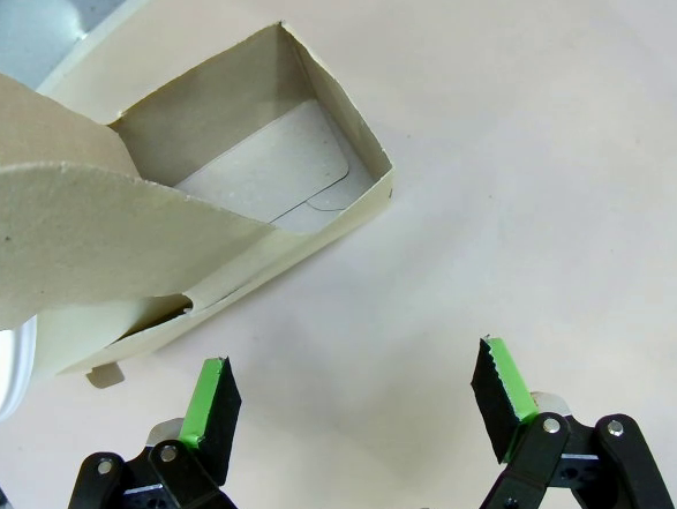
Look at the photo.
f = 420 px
Question: Quick one: depth of the carrier at (252, 179)?
A) 8 cm B) 25 cm C) 14 cm
Answer: B

Question: What's the extra depth of the spot at (23, 22) beyond the spot at (351, 267)?
A) 122 cm B) 302 cm C) 192 cm
Answer: A

Question: How far off is the spot at (509, 44) from whoever took this picture?
A) 24 cm B) 14 cm
Answer: A

Question: How far away does the spot at (516, 268) sit from the point where this was shot?
A) 46 cm B) 23 cm
Answer: B

Question: Is it more than 18 cm from the camera to the spot at (210, 498)?
A) No B) Yes
Answer: A

Question: Measure the straight-line distance from the spot at (351, 267) to the carrier at (252, 179).
A) 6 cm B) 8 cm C) 12 cm
Answer: B

Question: How far from the camera would you say the spot at (452, 90) is?
A) 24 cm B) 39 cm
Answer: A

Question: Distance between the spot at (516, 268) and the spot at (210, 498) please
A) 21 cm B) 11 cm
Answer: A

